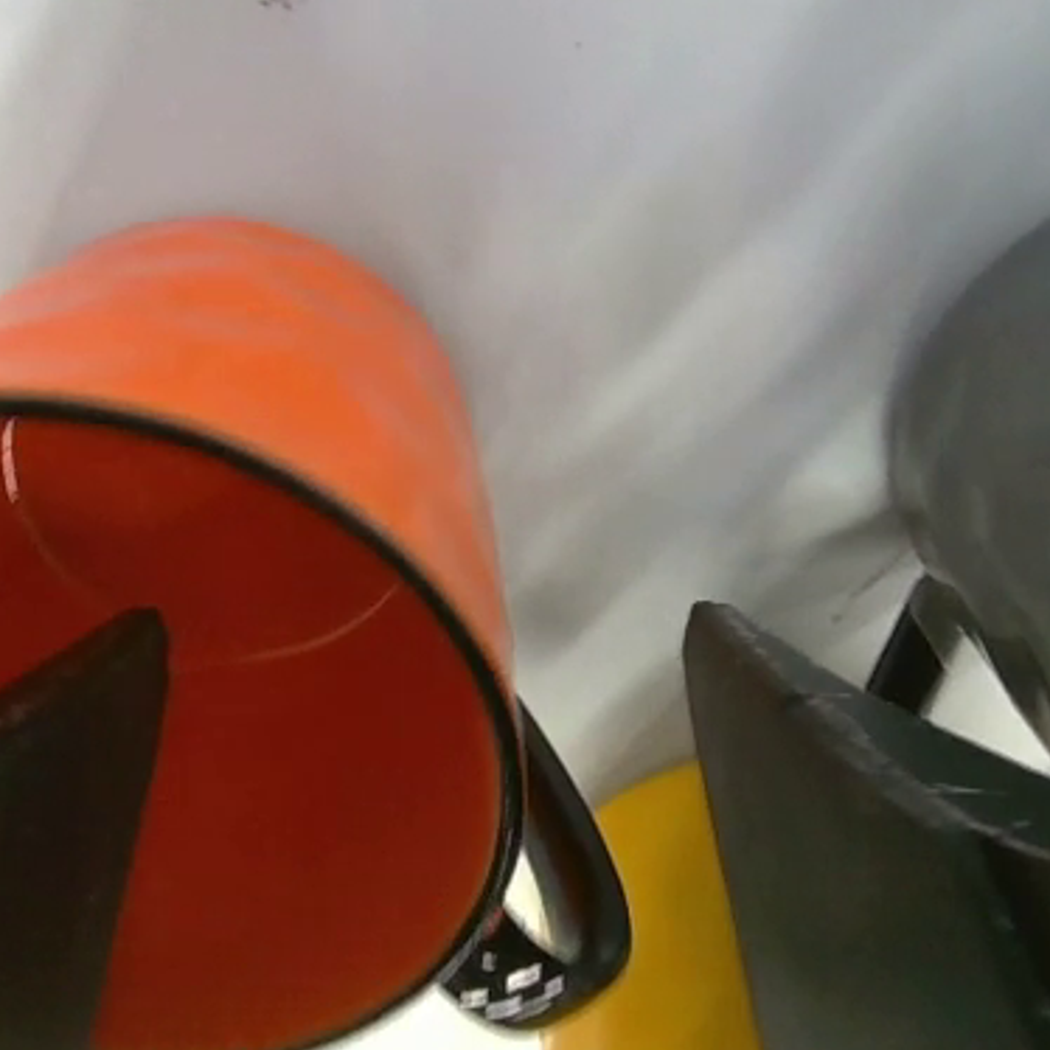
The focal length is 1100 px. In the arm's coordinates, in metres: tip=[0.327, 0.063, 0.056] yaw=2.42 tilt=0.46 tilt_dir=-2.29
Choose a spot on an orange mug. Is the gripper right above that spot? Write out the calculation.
Orange mug: at (206, 428)
Going straight down, the gripper lands at: (425, 505)
Error right in the picture ~ -0.017 m
Error up in the picture ~ 0.045 m
Picture right, in the arm's axes = (cos(yaw), sin(yaw)) = (cos(2.42), sin(2.42)) = (-0.751, 0.661)
Picture up, in the arm's axes = (-sin(yaw), cos(yaw)) = (-0.661, -0.751)
Move = error right * picture right + error up * picture up = -0.017 * (-0.751, 0.661) + 0.045 * (-0.661, -0.751) = (-0.017, -0.045) m
Target = tip + move = (0.327, 0.063) + (-0.017, -0.045) = (0.310, 0.018) m
Distance to move = sqrt((-0.017)**2 + (-0.045)**2) = 0.048 m
Lined up (within 0.02 m)? 0.048 >= 0.02, so no
